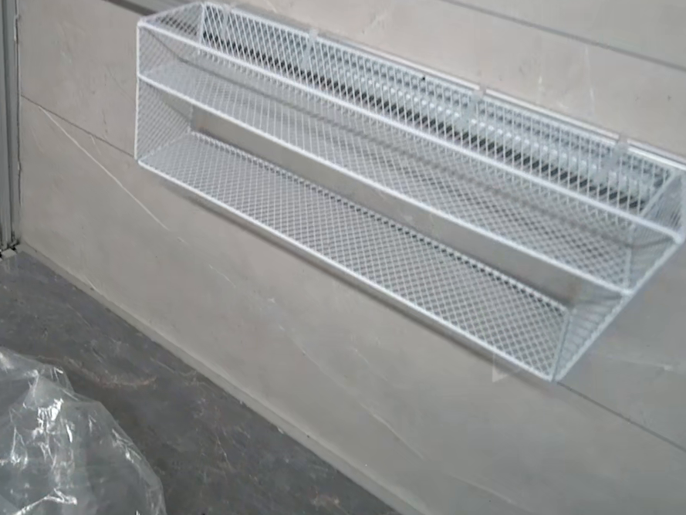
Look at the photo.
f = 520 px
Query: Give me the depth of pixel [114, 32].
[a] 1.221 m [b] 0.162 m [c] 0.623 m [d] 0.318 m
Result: [c] 0.623 m
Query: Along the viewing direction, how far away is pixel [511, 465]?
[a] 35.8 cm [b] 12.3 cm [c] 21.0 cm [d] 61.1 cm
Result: [d] 61.1 cm
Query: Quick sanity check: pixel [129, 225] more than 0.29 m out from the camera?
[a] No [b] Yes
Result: [b] Yes
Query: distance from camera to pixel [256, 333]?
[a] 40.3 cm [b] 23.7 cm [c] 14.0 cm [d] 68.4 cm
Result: [d] 68.4 cm
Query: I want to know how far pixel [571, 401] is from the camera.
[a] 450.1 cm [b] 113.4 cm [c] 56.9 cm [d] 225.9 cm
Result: [c] 56.9 cm
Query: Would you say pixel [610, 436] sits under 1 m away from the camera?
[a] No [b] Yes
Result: [b] Yes
